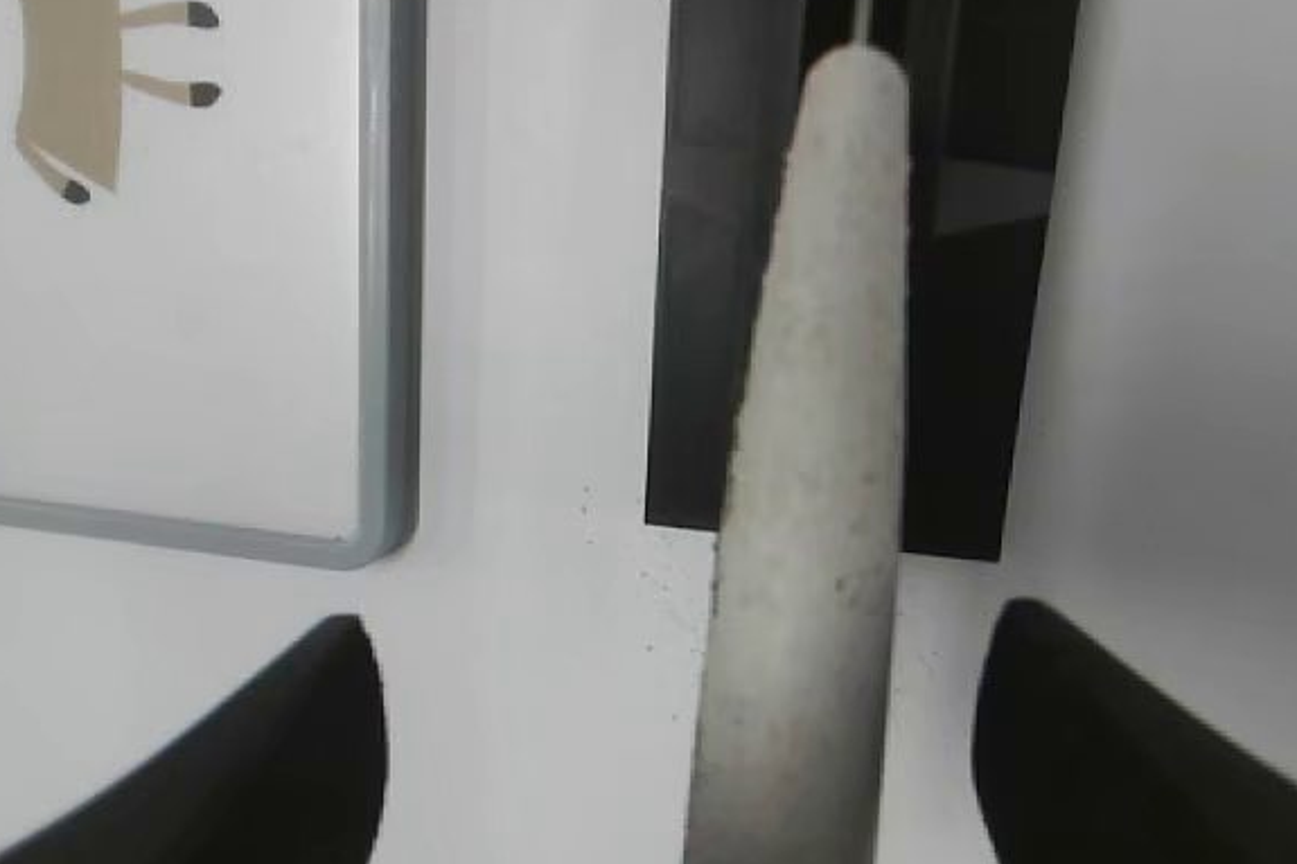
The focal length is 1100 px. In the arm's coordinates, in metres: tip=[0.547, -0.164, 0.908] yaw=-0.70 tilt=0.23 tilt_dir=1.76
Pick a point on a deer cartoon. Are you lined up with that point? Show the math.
Deer cartoon: pixel (75, 77)
Spot straight below the gripper: (779, 421)
Error right in the image ≈ -0.154 m
Error up in the image ≈ 0.072 m
Image right, in the arm's axes = (cos(yaw), sin(yaw)) = (cos(-0.70), sin(-0.70)) = (0.765, -0.644)
Image up, in the arm's axes = (-sin(yaw), cos(yaw)) = (0.644, 0.765)
Move = error right × image right + error up × image up = -0.154 × (0.765, -0.644) + 0.072 × (0.644, 0.765) = (-0.071, 0.154) m
Goal = tip + move = (0.547, -0.164) + (-0.071, 0.154) = (0.476, -0.010) m
Length of the move = √((-0.071)² + 0.154²) = 0.170 m
Lined up (within 0.02 m)? 0.170 ≥ 0.02, so no
